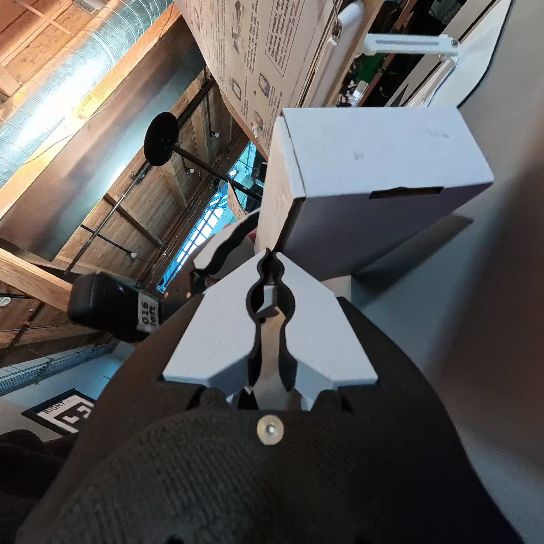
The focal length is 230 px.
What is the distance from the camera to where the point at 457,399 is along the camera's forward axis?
0.10m

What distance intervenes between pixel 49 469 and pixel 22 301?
177.47 inches

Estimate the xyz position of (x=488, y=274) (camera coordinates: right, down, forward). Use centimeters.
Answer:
(10.8, 0.1, 11.4)

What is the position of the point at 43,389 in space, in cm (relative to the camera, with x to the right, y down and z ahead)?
(-363.5, 187.0, 362.6)

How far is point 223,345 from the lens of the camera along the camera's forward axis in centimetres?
7.3

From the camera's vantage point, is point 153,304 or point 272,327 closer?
point 153,304

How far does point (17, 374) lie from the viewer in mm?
3297

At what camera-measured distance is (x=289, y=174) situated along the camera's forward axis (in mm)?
99

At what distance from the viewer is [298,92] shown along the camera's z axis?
28.8 centimetres

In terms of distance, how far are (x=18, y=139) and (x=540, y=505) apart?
260.4 cm

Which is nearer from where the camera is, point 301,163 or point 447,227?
point 301,163

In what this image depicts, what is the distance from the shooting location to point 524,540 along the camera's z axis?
2.55 inches

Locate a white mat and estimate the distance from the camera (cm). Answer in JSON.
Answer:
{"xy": [471, 73], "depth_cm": 23.6}

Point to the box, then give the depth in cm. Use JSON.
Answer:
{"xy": [382, 165], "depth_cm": 10.1}

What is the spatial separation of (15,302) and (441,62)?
4842 mm

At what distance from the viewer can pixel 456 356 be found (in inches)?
4.23

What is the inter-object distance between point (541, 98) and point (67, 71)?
2661mm

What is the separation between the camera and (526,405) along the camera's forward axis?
7.9 cm

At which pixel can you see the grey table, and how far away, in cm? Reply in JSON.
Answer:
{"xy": [441, 323], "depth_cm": 12.4}

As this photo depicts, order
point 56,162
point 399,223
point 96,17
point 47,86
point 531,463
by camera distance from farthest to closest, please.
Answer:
point 56,162
point 96,17
point 47,86
point 399,223
point 531,463
